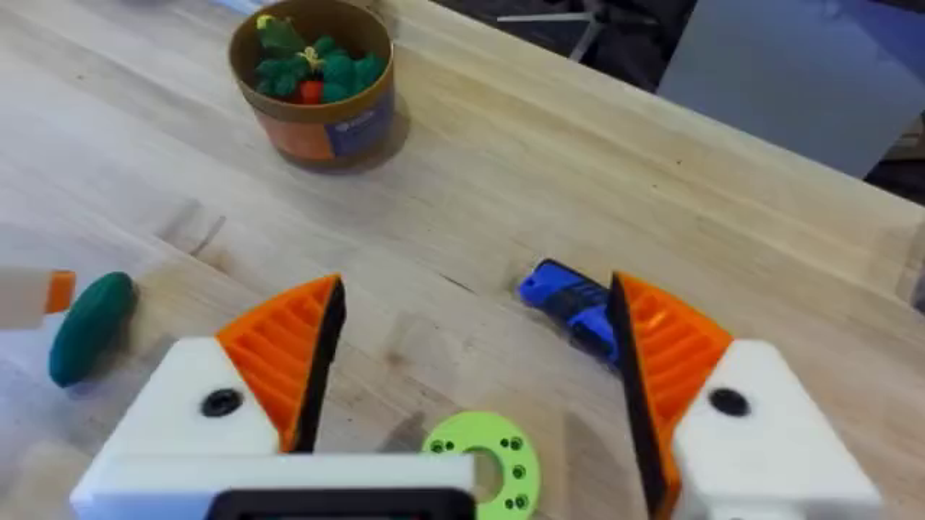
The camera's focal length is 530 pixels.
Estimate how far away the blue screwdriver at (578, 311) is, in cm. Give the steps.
Actual size ≈ 4.6 cm
Edges: (564, 329), (599, 285)
Size in the image = √((599 − 564)² + (329 − 285)²) = 56 px
Depth = focal length × actual size / size in the image = 530 × 4.6 / 56 = 43.5 cm
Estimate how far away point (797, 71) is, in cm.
133.8
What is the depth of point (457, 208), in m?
0.502
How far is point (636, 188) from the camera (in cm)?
53.0
